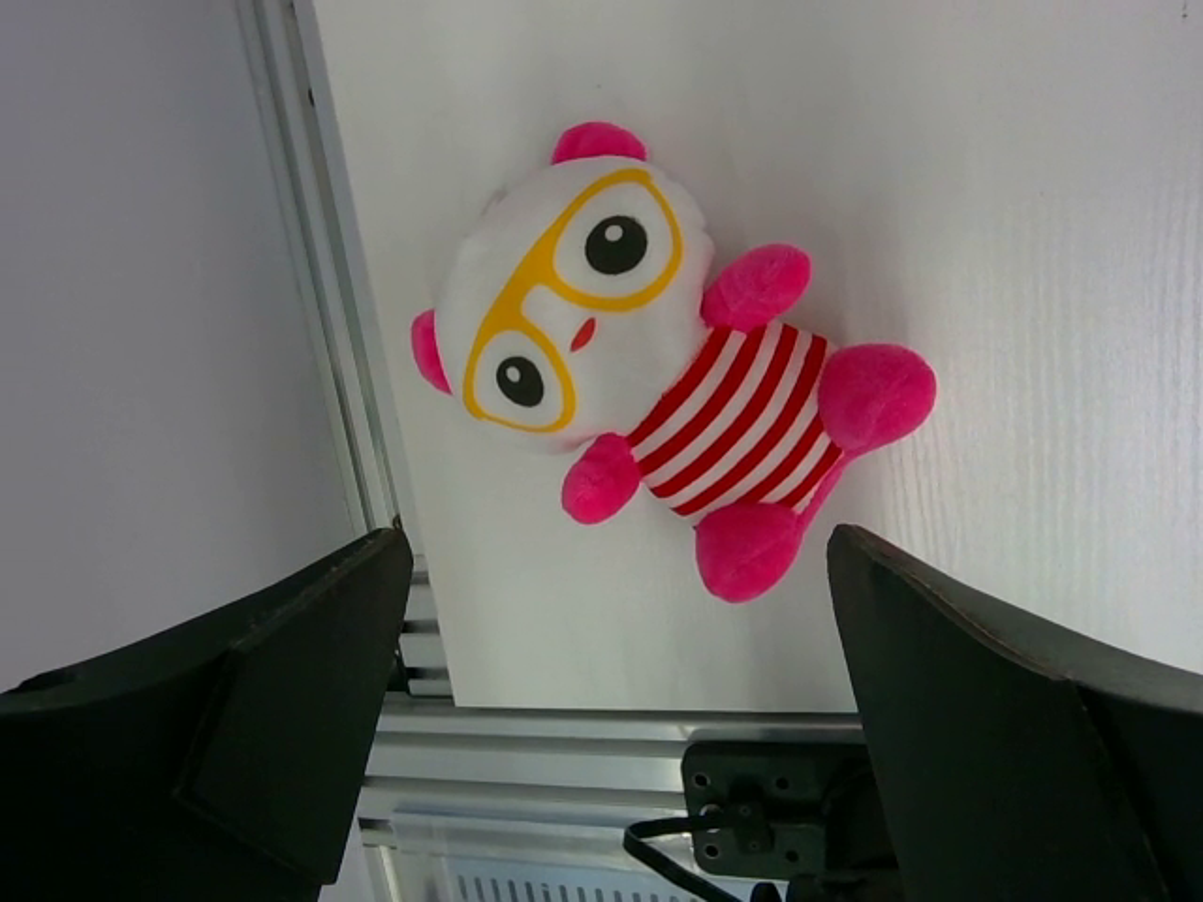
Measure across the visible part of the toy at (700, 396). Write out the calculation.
True size: about 17.1 cm
Opposite edges: (488, 208), (820, 503)
Size in the image = sqrt((820 - 488)^2 + (503 - 208)^2) = 444 px
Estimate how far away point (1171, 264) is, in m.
0.272
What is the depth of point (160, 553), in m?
0.340
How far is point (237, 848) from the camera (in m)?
0.084
